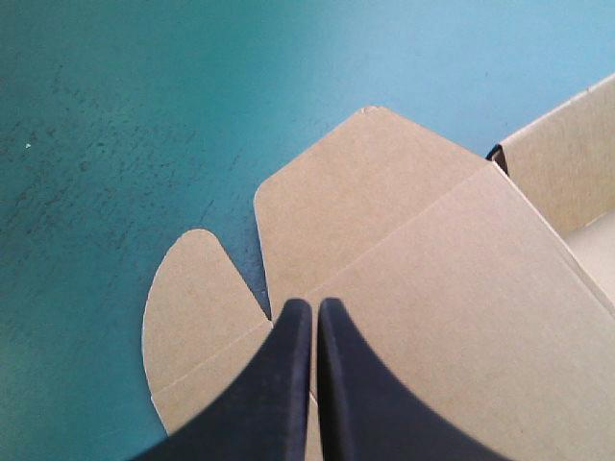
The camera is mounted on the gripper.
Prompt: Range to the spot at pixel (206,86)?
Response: 450 millimeters

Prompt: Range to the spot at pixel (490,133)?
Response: 431 millimeters

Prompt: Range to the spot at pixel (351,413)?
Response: 71 millimeters

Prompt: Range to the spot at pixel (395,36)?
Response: 473 millimeters

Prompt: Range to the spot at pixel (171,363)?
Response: 346 millimeters

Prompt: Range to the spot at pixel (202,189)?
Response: 404 millimeters

